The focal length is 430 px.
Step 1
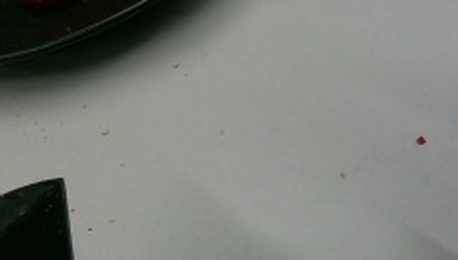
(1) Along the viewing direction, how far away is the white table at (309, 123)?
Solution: 143 millimeters
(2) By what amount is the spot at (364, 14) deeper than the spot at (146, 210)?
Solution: 35 millimeters
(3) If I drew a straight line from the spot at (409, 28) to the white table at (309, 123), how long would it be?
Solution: 57 millimeters
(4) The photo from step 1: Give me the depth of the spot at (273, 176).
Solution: 133 millimeters
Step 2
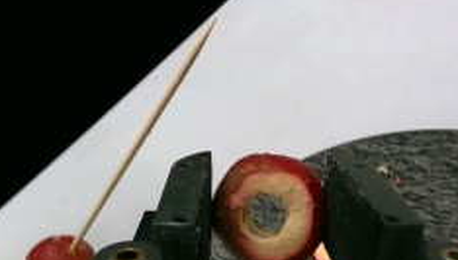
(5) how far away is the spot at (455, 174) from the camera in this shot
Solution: 184 millimeters
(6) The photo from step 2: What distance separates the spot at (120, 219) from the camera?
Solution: 327 millimeters
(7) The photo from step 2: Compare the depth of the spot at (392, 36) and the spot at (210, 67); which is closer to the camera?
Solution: the spot at (392, 36)
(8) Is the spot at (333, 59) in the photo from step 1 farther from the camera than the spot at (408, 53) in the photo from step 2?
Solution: no
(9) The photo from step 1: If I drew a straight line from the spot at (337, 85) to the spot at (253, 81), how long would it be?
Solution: 31 millimeters
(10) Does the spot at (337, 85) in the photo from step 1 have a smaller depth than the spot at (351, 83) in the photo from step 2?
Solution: yes
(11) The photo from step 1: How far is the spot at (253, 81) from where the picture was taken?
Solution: 160 millimeters
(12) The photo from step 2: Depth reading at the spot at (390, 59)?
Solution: 300 millimeters
